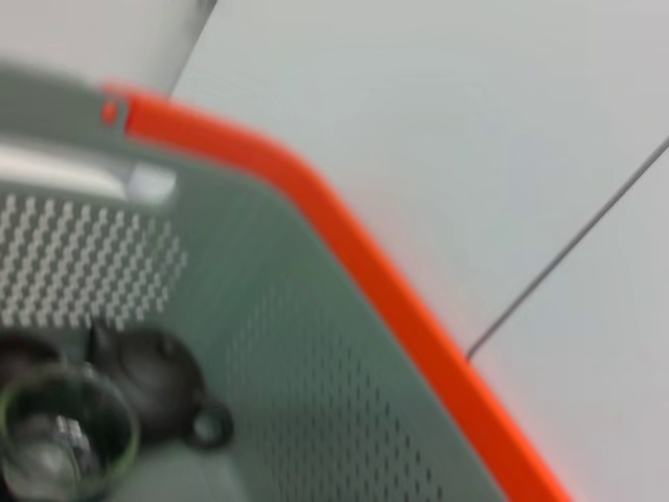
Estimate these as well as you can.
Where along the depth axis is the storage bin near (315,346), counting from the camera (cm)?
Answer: The depth is 39.9 cm.
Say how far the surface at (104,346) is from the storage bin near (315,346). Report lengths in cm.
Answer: Approximately 13.3 cm.
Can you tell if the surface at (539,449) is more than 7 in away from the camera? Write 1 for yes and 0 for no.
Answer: 1
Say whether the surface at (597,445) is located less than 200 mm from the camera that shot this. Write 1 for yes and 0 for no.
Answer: 0
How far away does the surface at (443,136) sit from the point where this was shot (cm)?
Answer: Its depth is about 39.6 cm.
